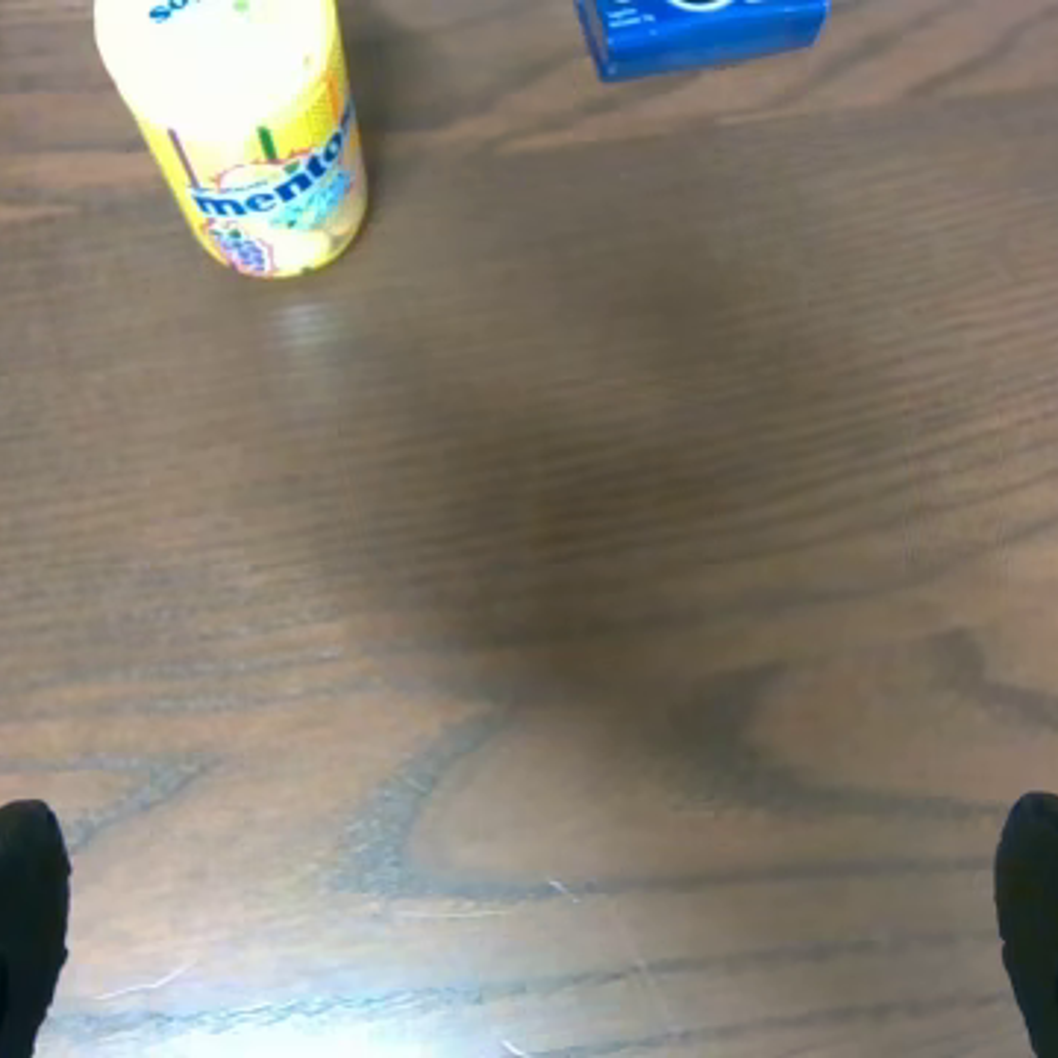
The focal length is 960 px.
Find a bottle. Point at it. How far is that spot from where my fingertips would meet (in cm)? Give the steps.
Where the fingertips would meet: pixel (515, 874), depth ≈ 9.5 cm
Bottle: pixel (227, 74), depth ≈ 21.8 cm
Forward = object depth − fingertip depth = 21.8 − 9.5 = 12.3 cm
Right of the fingertips ≈ -6.6 cm
Down from the fingertips ≈ -13.8 cm
Distance = √(forward² + right² + down²) = √(12.3² + (-6.6)² + (-13.8)²) = 19.6 cm
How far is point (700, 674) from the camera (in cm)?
26.8
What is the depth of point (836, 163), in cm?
31.6
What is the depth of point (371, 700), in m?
0.263
